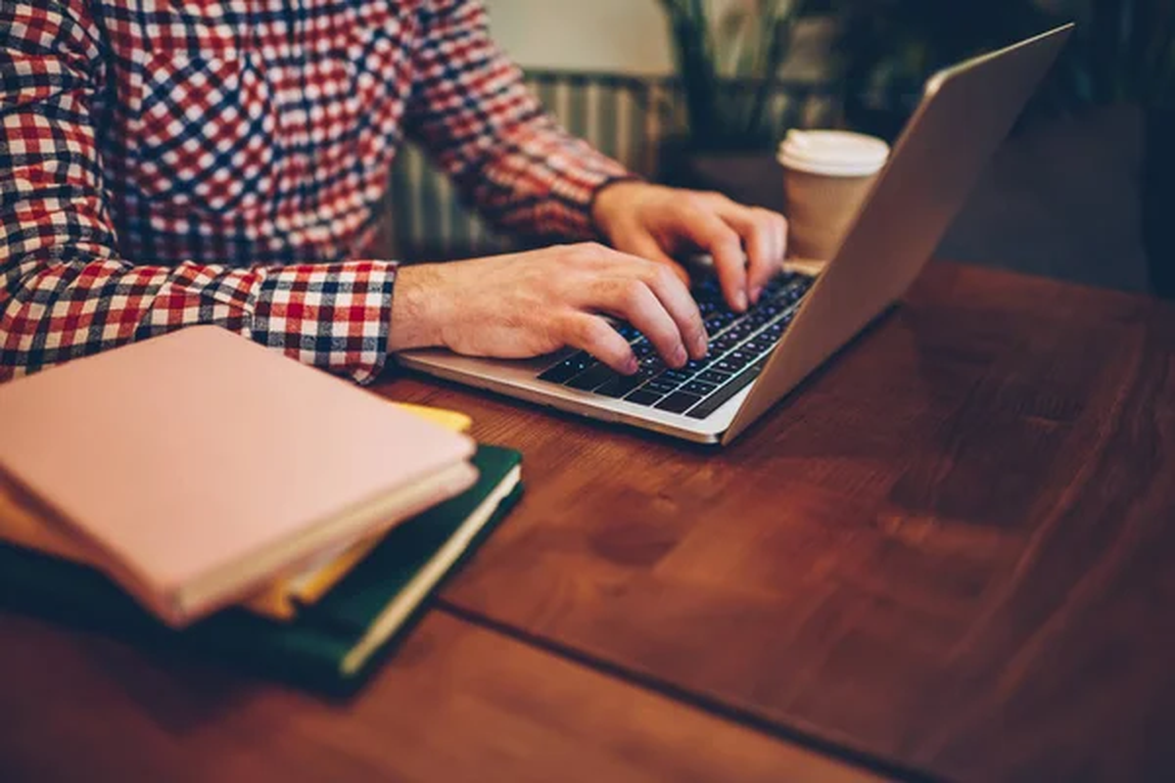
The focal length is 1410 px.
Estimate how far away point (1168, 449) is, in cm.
83.7
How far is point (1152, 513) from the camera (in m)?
0.774
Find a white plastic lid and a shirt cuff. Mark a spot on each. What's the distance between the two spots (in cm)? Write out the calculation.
White plastic lid: pixel (833, 153), depth: about 104.7 cm
Shirt cuff: pixel (328, 316), depth: about 88.0 cm
Gap across the image: about 36.7 cm
Depth gap = 104.7 - 88.0 = 16.7 cm
Total distance = sqrt(gap across the image^2 + depth gap^2) = sqrt(36.7^2 + 16.7^2) = 40.3 cm
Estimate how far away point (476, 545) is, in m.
0.728
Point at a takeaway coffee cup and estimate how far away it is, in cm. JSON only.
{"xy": [825, 186], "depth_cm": 104.9}
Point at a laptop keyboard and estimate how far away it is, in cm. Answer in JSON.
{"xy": [702, 374], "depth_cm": 86.8}
